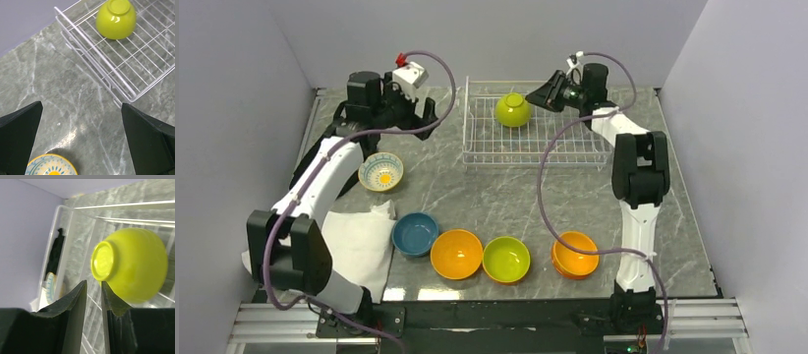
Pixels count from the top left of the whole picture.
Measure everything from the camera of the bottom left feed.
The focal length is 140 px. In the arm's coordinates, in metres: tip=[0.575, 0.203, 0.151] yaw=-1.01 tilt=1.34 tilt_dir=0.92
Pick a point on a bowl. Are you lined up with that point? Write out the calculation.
Bowl: pixel (136, 262)
Going straight down, the gripper lands at: (119, 286)
Gap right in the picture ~ 0.025 m
Gap up in the picture ~ 0.022 m
Picture right, in the arm's axes = (cos(yaw), sin(yaw)) = (cos(-1.01), sin(-1.01)) = (0.532, -0.847)
Picture up, in the arm's axes = (-sin(yaw), cos(yaw)) = (0.847, 0.532)
Move = gap right * picture right + gap up * picture up = 0.025 * (0.532, -0.847) + 0.022 * (0.847, 0.532) = (0.032, -0.009) m
Target = tip + move = (0.575, 0.203) + (0.032, -0.009) = (0.607, 0.194) m
Distance to move = sqrt(0.032**2 + (-0.009)**2) = 0.033 m
Lined up (within 0.02 m)? 0.033 >= 0.02, so no
